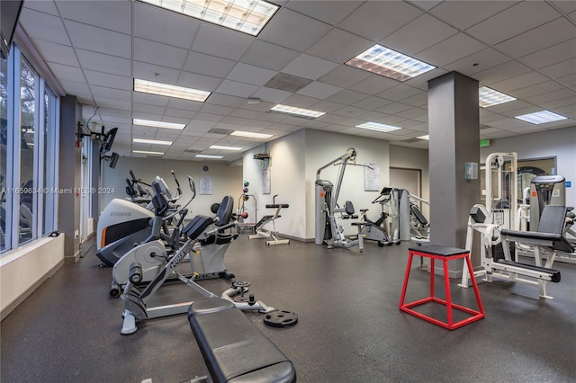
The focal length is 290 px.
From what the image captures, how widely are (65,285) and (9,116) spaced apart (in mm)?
2092

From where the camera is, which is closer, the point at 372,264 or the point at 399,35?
the point at 399,35

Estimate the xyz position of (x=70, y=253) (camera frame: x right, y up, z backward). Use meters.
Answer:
(-3.68, -1.06, -4.87)

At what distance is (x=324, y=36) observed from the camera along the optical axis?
3.11 metres

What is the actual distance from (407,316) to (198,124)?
5.89 meters

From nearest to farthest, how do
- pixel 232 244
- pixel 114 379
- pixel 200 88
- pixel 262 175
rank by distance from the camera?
pixel 114 379 → pixel 200 88 → pixel 232 244 → pixel 262 175

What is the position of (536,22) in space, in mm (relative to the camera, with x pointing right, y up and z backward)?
(2473, 1677, -2859)

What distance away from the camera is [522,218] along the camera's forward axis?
5156mm

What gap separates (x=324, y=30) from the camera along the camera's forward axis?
118 inches

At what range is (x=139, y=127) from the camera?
704cm

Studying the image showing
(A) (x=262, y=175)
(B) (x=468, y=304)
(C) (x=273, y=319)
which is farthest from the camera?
(A) (x=262, y=175)

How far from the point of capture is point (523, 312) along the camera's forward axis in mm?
2814

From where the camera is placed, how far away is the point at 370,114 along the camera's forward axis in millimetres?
5914

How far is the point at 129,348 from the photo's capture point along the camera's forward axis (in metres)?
2.14

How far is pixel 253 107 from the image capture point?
5.52 m

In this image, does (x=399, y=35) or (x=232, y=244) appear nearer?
(x=399, y=35)

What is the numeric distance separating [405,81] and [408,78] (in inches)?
3.8

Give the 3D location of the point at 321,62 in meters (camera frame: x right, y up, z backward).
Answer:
(0.43, 1.66, -3.70)

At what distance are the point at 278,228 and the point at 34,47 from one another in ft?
20.4

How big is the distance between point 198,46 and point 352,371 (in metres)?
3.47

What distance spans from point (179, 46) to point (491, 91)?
4.76 meters

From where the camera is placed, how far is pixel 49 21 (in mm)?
2768

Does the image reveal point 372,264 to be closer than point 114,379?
No
